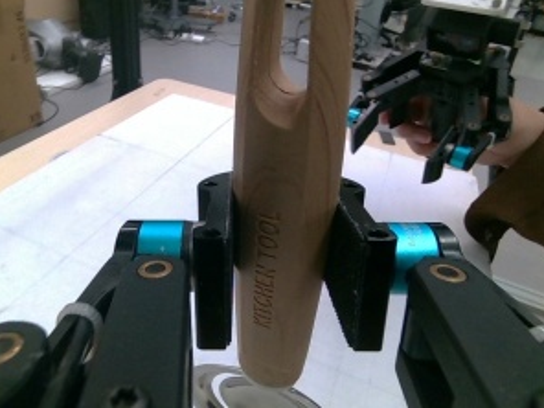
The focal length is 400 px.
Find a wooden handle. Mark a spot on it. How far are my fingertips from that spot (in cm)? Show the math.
Where the fingertips would meet: pixel (273, 213), depth ~ 11.4 cm
Wooden handle: pixel (289, 140), depth ~ 8.0 cm
Ahead = object depth - fingertip depth = 8.0 - 11.4 = -3.4 cm
Right of the fingertips ~ 0.0 cm
Down from the fingertips ~ -1.7 cm
Straight-line distance = sqrt(ahead**2 + right**2 + down**2) = sqrt((-3.4)**2 + 0.0**2 + (-1.7)**2) = 3.8 cm
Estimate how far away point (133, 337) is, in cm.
5.4
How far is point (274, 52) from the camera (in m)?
0.08
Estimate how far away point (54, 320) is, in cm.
30.9
